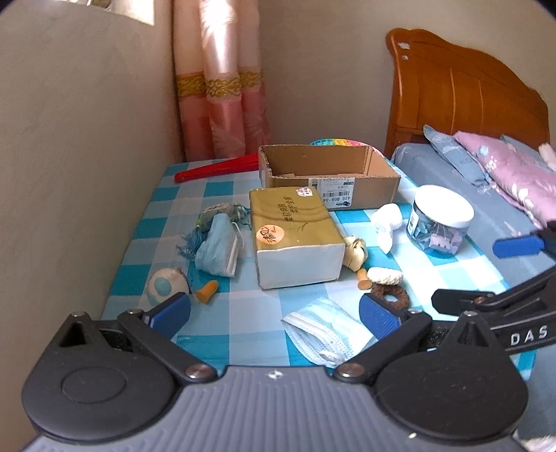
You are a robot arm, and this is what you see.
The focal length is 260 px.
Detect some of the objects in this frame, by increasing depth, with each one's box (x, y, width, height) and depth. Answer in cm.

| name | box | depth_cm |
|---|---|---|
| light blue cloth pouch | [283, 297, 94, 71] | 20.7 |
| white and blue ball | [147, 268, 43, 38] | 23.7 |
| brown fuzzy ring | [371, 283, 39, 28] | 25.1 |
| brown cardboard box | [249, 187, 96, 102] | 26.6 |
| orange plug | [195, 280, 24, 24] | 27.1 |
| orange plug | [357, 268, 15, 22] | 28.3 |
| plastic jar | [406, 185, 68, 72] | 29.5 |
| light blue cloth pouch | [195, 213, 49, 64] | 30.2 |
| crumpled white tissue | [370, 203, 33, 51] | 34.3 |
| brown cardboard box | [259, 145, 141, 65] | 38.2 |
| pink curtain | [174, 0, 96, 161] | 55.3 |

